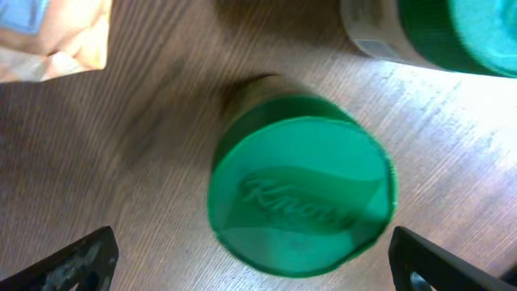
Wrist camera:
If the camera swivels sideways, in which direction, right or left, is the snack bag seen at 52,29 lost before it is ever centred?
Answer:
Right
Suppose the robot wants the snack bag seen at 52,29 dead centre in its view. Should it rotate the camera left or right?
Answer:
Left
